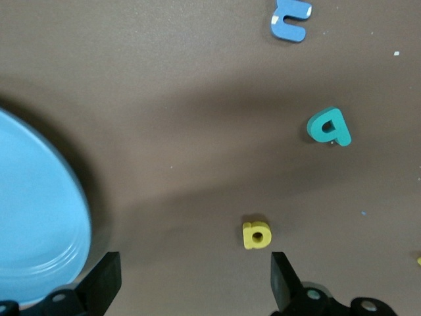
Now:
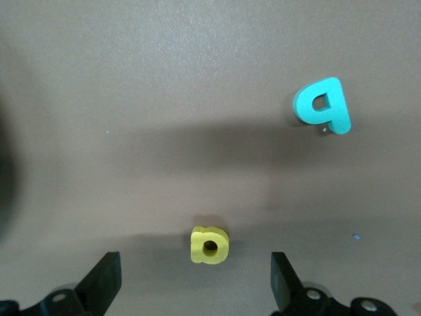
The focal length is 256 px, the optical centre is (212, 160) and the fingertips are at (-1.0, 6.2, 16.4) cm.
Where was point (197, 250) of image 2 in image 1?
[249, 240]
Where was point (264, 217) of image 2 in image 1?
[294, 209]
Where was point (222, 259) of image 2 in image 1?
[267, 243]
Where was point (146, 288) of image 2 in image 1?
[212, 271]
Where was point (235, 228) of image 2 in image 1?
[274, 220]
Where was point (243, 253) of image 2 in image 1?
[282, 236]
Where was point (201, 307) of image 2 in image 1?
[254, 278]
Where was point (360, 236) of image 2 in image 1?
[366, 212]
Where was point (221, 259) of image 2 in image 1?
[266, 243]
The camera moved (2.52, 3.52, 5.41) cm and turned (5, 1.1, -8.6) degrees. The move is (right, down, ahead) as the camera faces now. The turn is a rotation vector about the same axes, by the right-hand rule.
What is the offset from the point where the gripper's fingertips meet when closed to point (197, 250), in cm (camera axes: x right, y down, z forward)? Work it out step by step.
Same point in image 1: (249, 240)
Lens distortion: small
Corrected for the turn = (249, 240) rotated by (-5, -1.1, 8.6) degrees = (231, 269)
Shift in x = 231 − 197 = 34 px
Pixels from centre = 231 − 212 = 19 px
Depth = (focal length × move right − pixels from centre × move ahead) ÷ shift = (256 × 2.52 − 19 × 5.41) ÷ 34 = (645.12 − 102.79) ÷ 34 = 542.33 ÷ 34 = 16.0 cm
Right of the camera = (x − centre x) × depth ÷ focal length = (197 − 212) × 16.0 ÷ 256 = -0.9 cm
Down from the camera = (y − centre y) × depth ÷ focal length = (250 − 160) × 16.0 ÷ 256 = 5.6 cm
Offset = (right, down, depth) − fingertips = (-0.9, 5.6, 16.0) − (-1.0, 6.2, 16.4) = (0.1, -0.6, -0.4) cm
If I closed now, would that point be between the fingertips? yes
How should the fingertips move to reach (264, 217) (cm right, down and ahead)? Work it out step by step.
Same point in image 1: (294, 209)
Lens distortion: small
Corrected for the turn = (294, 209) rotated by (-5, -1.1, 8.6) degrees = (280, 244)
Shift in y = 244 − 217 = 27 px
Pixels from centre = 244 − 160 = 84 px
Depth = (focal length × move down − pixels from centre × move ahead) ÷ shift = (256 × 3.52 − 84 × 5.41) ÷ 27 = (901.12 − 454.44) ÷ 27 = 446.68 ÷ 27 = 16.5 cm
Right of the camera = (x − centre x) × depth ÷ focal length = (264 − 212) × 16.5 ÷ 256 = 3.4 cm
Down from the camera = (y − centre y) × depth ÷ focal length = (217 − 160) × 16.5 ÷ 256 = 3.7 cm
Offset = (right, down, depth) − fingertips = (3.4, 3.7, 16.5) − (-1.0, 6.2, 16.4) = (4.4, -2.5, 0.1) cm
If I closed now, would that point be between the fingertips? no
